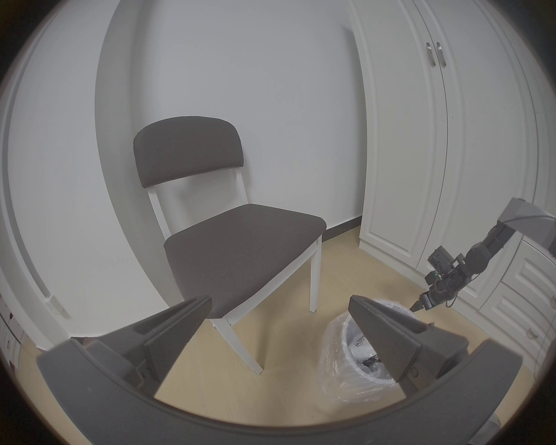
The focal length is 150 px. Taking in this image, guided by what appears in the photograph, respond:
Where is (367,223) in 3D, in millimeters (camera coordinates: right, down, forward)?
(539, 6, 830)

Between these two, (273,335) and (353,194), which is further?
(353,194)

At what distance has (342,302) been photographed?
0.617m

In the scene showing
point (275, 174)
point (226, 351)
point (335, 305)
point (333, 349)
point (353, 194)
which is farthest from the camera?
point (353, 194)

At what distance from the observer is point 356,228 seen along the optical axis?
119.7cm

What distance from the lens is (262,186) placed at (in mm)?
747

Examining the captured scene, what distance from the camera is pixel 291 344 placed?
0.478 meters

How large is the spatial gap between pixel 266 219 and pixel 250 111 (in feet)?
1.677

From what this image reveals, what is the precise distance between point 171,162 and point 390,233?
101.5cm

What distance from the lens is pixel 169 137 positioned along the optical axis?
1.216ft

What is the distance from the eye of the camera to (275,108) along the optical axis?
2.036 feet

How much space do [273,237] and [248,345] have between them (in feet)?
1.542

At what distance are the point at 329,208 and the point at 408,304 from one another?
0.732 meters

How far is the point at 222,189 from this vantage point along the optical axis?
659mm

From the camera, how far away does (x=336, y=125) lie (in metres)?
0.792

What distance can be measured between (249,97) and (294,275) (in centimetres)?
92.3

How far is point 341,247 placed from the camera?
1.000 m

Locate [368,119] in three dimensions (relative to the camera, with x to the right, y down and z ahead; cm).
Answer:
(46.3, -52.7, 61.8)

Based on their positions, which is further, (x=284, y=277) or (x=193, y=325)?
(x=284, y=277)

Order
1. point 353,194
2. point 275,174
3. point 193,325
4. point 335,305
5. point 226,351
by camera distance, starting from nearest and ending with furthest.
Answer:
point 193,325
point 226,351
point 335,305
point 275,174
point 353,194

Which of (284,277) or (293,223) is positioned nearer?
(284,277)

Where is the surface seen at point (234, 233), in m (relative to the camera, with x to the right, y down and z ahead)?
(-0.118, 0.028, 0.401)

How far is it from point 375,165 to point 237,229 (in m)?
0.738
